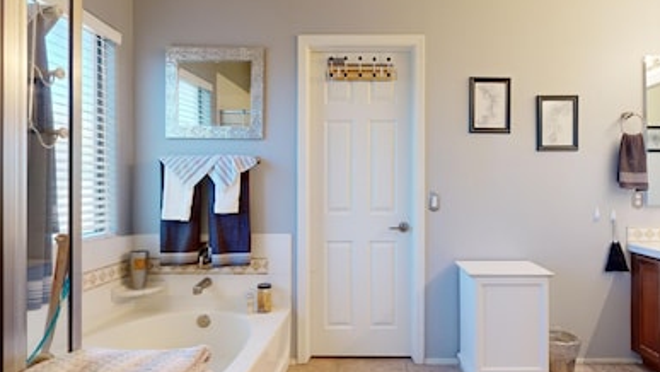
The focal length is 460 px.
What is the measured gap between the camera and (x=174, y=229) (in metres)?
3.03

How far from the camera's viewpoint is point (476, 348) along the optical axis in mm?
2511

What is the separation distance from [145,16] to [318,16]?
3.71 ft

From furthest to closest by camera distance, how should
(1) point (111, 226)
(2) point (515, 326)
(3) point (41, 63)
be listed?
(1) point (111, 226) > (2) point (515, 326) > (3) point (41, 63)

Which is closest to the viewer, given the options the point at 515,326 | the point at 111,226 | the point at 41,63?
the point at 41,63

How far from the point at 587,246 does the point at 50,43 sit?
3.05 m

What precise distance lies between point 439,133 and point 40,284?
247 cm

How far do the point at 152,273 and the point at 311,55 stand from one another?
179 centimetres

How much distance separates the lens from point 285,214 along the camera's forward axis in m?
3.10

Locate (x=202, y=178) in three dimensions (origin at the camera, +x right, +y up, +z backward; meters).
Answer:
(-0.81, 0.04, -3.05)

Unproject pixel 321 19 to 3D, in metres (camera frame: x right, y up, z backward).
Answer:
(-0.04, 1.08, -3.17)

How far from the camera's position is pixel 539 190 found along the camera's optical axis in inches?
117

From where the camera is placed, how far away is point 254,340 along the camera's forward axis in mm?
2391

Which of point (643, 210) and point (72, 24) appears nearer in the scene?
point (72, 24)

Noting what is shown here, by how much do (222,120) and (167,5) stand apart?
0.82m

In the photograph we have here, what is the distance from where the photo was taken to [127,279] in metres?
2.99

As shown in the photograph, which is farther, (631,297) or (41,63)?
(631,297)

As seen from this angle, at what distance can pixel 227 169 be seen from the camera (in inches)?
119

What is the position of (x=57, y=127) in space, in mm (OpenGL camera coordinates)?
(-658, 136, -1198)

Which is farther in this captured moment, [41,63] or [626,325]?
[626,325]

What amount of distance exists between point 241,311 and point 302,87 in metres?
1.52

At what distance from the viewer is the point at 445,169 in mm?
3022

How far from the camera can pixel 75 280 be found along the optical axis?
1223 millimetres
